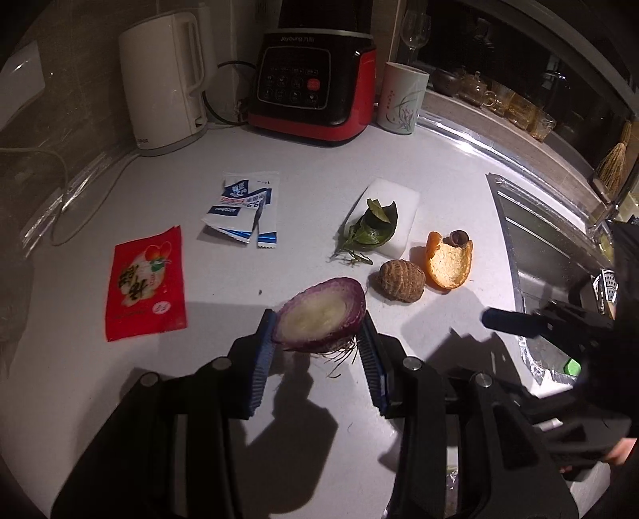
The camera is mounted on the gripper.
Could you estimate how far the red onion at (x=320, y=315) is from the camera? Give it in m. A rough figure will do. 0.11m
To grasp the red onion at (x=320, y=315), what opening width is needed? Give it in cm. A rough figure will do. 5cm
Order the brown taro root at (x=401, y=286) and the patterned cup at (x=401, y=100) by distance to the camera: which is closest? The brown taro root
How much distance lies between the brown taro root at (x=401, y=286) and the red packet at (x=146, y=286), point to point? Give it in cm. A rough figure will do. 23cm
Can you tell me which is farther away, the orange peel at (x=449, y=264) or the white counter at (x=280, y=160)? The white counter
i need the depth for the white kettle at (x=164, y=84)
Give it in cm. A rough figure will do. 26cm
